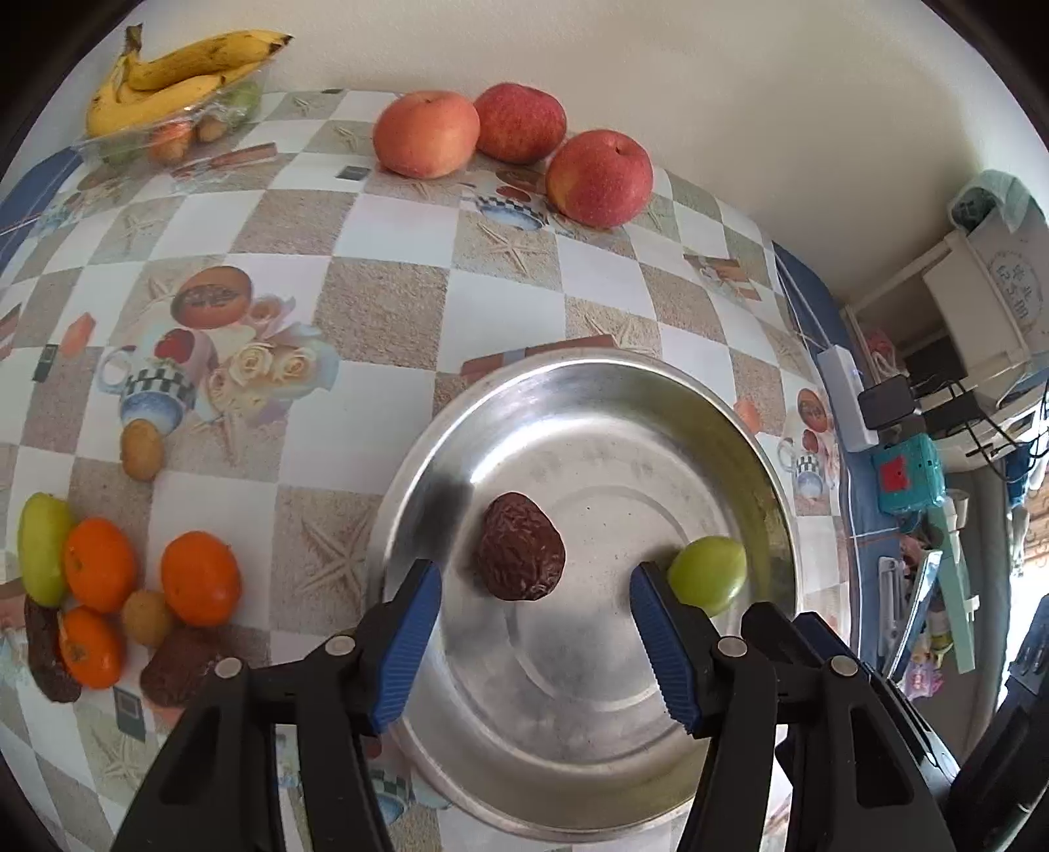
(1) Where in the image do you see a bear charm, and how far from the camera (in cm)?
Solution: I can't spot any bear charm.
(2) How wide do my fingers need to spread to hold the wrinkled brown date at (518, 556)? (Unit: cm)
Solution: 3.5 cm
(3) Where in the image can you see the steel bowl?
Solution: (590, 773)
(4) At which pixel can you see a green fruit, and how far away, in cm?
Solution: (709, 574), 18.0 cm
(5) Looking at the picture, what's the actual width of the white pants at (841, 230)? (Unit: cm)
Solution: The camera can't see the white pants from here.
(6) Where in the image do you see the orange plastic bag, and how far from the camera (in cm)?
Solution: The camera can't see the orange plastic bag from here.
